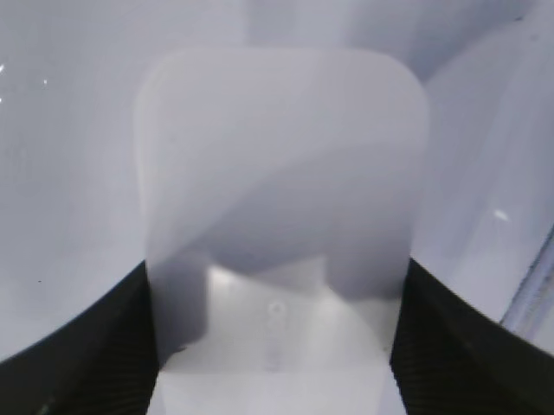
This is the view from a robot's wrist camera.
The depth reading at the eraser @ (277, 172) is 10.2 centimeters.
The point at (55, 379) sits 6.5 centimeters from the camera.
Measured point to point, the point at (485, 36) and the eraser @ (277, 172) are 13.1 centimeters apart.
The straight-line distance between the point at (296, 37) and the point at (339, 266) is 10.5 centimeters.
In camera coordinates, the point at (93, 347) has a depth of 7.5 centimeters.
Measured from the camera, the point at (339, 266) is 10.9 centimeters away.
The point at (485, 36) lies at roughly 17.9 centimeters from the camera.
